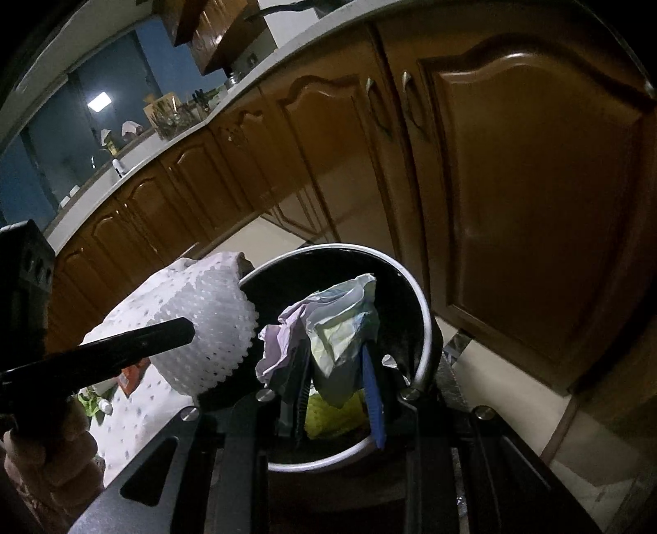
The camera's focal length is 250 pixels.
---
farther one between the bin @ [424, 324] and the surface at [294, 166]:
surface at [294, 166]
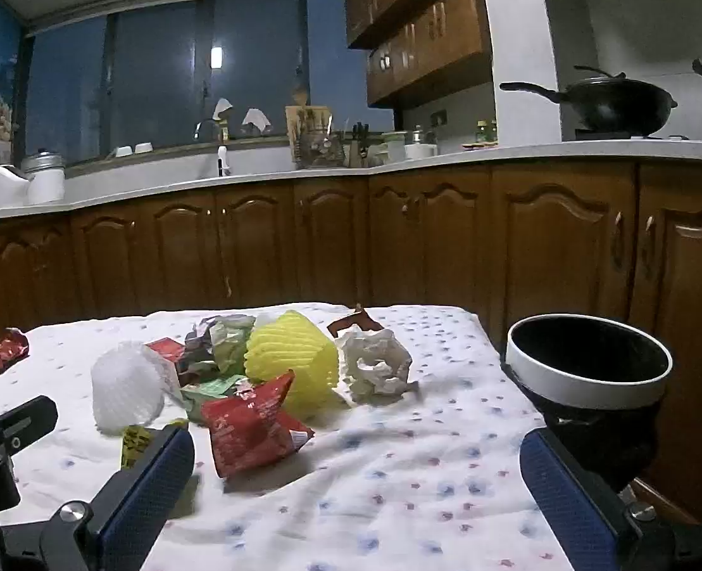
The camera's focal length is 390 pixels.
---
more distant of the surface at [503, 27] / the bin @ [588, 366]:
surface at [503, 27]
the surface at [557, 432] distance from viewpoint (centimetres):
30.8
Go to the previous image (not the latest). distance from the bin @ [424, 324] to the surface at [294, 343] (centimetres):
8.4
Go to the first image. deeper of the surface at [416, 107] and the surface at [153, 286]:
surface at [153, 286]
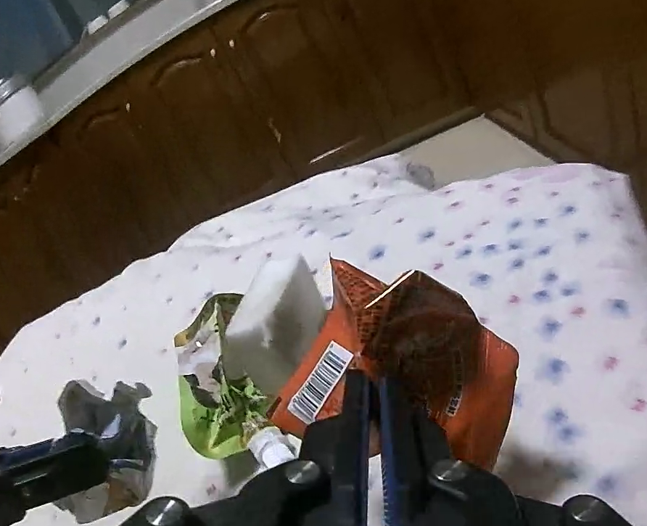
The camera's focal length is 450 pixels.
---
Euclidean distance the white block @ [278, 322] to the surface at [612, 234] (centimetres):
20.2
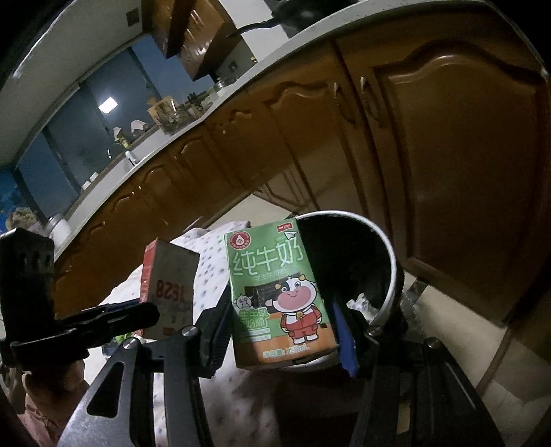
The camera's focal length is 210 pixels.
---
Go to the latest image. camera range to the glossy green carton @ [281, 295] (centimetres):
10.5
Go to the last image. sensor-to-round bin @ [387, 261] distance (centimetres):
19.9
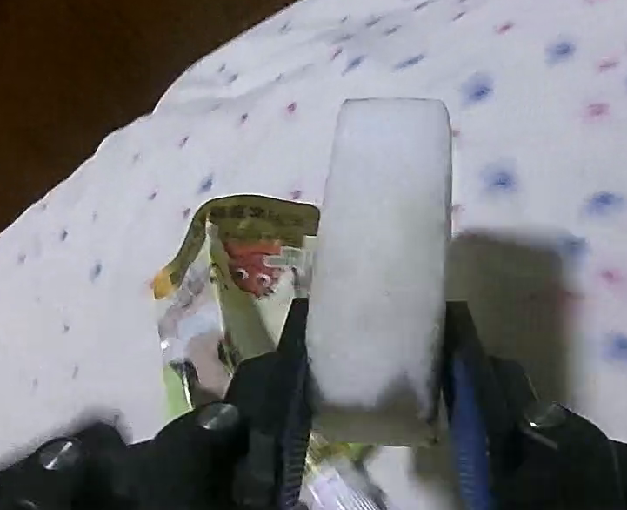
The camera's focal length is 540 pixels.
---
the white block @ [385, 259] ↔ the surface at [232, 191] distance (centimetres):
18.9
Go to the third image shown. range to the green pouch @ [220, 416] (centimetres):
23.9
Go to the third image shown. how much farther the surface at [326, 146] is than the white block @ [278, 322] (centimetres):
130.2
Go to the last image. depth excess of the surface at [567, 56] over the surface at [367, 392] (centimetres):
8.2
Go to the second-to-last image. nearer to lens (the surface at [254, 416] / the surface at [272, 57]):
surface at [254, 416]
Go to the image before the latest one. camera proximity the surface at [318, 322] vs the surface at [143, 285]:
surface at [318, 322]
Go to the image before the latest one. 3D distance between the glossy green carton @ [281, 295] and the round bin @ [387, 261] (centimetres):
14.5
